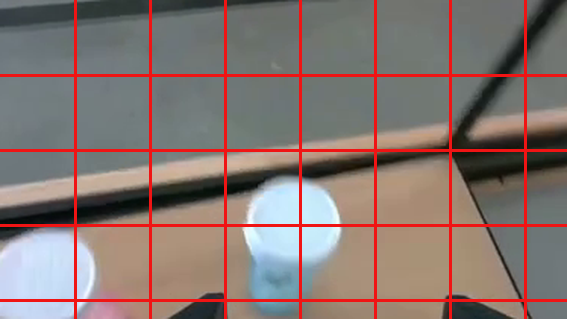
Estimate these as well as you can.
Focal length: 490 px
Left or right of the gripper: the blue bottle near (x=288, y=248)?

left

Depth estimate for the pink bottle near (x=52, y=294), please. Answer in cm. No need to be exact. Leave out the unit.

12

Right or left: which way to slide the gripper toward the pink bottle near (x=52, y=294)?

left

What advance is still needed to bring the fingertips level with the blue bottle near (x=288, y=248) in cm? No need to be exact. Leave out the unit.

3

